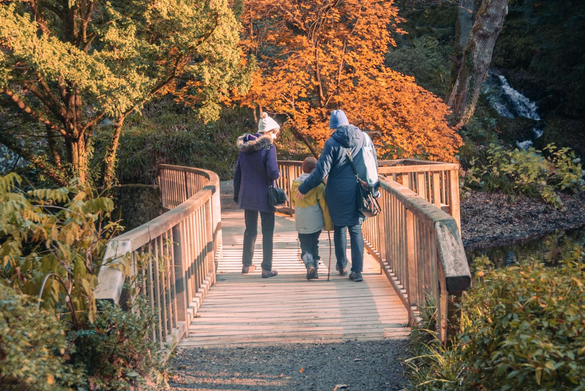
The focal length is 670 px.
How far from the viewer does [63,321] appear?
11.5 feet

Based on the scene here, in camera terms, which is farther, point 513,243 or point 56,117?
point 513,243

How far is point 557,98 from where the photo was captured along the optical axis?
91.7ft

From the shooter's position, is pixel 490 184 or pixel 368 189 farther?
pixel 490 184

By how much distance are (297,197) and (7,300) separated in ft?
16.3

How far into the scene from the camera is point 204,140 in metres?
21.9

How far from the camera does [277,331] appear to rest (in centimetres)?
605

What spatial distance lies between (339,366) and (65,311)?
2.20 metres

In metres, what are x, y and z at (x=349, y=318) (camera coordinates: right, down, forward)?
(0.53, 1.15, 6.37)

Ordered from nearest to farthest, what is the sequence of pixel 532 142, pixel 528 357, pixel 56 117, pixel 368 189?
pixel 528 357 < pixel 368 189 < pixel 56 117 < pixel 532 142

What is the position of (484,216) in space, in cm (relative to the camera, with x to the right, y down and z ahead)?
(512, 54, 1826)

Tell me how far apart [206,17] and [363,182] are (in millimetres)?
5604

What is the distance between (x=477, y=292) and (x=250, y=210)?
3918 mm

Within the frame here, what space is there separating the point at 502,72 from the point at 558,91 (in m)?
2.35

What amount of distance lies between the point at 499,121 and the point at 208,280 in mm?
19808

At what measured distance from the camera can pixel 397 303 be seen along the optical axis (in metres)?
6.83

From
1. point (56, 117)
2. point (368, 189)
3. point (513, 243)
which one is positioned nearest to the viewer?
point (368, 189)

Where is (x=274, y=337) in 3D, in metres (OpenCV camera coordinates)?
(-0.16, 1.24, 5.90)

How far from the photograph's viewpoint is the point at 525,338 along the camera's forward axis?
2754mm

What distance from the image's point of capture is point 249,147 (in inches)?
300

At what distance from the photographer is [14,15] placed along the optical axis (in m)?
9.81

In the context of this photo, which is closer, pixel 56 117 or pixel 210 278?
pixel 210 278

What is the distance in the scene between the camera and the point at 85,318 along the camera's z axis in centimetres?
364
